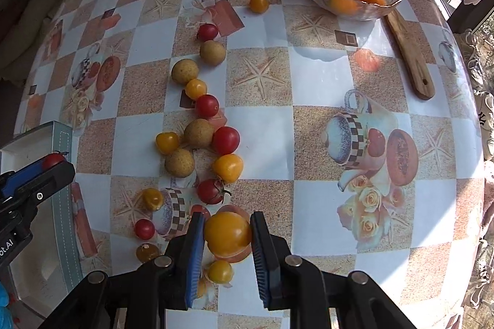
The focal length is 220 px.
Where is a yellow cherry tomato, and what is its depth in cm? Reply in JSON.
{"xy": [168, 140], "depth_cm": 19.1}
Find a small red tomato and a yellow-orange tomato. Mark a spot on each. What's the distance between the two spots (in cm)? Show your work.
Small red tomato: at (206, 104), depth ≈ 18.6 cm
Yellow-orange tomato: at (227, 232), depth ≈ 10.3 cm
Difference across the image ≈ 8.4 cm
Depth difference = 18.6 − 10.3 = 8.3 cm
Distance = √(difference across the image² + depth difference²) = √(8.4² + 8.3²) = 11.8 cm
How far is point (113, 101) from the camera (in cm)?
23.0
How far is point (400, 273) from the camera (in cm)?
14.5
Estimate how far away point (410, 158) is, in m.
0.157
